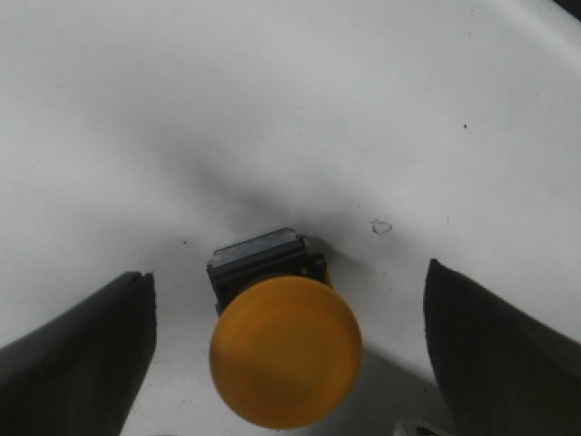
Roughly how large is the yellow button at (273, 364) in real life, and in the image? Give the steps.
Real span ≈ 3.8 cm
Opposite edges: (231, 407), (341, 297)
Apparent span = √((341 - 231)² + (407 - 297)²) = 156 px
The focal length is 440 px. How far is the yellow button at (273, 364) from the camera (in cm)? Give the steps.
Distance = focal length · real span / apparent span = 440 · 3.8 / 156 = 10.7 cm
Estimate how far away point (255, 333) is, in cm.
10.8
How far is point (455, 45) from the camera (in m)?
0.186
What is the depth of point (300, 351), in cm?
10.9
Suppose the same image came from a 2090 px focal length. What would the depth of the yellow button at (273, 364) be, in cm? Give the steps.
Distance = focal length · real span / apparent span = 2090 · 3.8 / 156 = 50.9 cm
